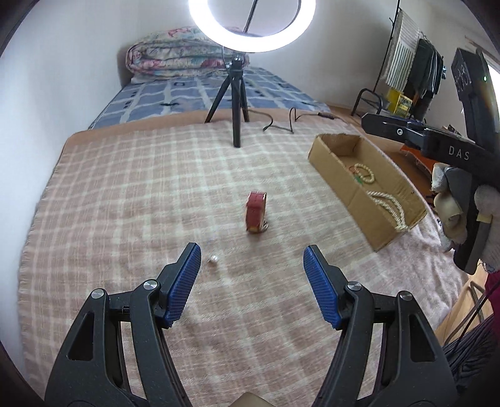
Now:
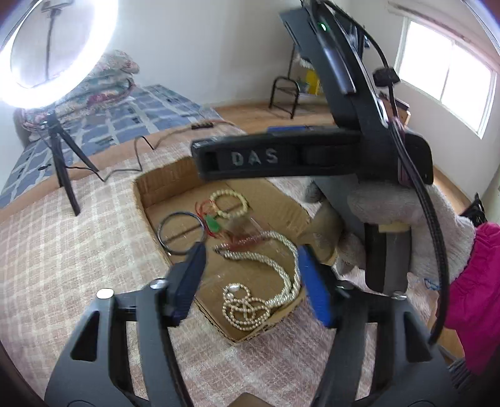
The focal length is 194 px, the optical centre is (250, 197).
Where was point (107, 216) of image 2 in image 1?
[277, 155]
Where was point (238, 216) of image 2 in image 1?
[369, 181]
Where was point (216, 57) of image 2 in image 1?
[313, 56]
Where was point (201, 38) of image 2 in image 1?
[303, 36]
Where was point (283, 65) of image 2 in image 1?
[369, 79]
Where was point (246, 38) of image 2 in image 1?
[341, 46]
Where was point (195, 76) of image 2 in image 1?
[293, 69]
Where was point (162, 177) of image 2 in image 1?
[329, 141]
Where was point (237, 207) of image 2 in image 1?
[367, 176]
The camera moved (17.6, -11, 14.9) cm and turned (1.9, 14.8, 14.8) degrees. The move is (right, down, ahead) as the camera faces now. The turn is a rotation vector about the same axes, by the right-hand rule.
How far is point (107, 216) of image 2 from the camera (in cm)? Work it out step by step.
Match in image 1: (277, 155)
Lens distortion: too large to triangulate
Estimated depth ~ 26.7 cm
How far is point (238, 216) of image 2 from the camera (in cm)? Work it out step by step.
Match in image 1: (369, 181)
Lens distortion: too large to triangulate
Estimated depth ~ 30.2 cm
